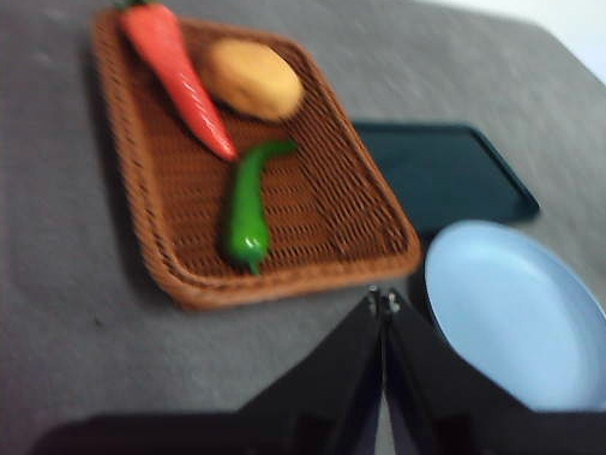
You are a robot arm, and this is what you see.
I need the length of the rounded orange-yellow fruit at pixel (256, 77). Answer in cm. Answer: I'd say 9.5 cm.
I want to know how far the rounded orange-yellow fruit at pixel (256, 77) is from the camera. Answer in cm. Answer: It's roughly 46.8 cm from the lens.
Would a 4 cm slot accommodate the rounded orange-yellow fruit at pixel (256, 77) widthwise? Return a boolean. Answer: False
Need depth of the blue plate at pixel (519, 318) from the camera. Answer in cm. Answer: I'd estimate 50.3 cm.
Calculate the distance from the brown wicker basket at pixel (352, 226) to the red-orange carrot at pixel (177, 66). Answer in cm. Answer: Just about 18.7 cm.
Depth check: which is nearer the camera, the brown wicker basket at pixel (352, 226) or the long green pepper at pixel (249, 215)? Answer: The long green pepper is nearer the lens.
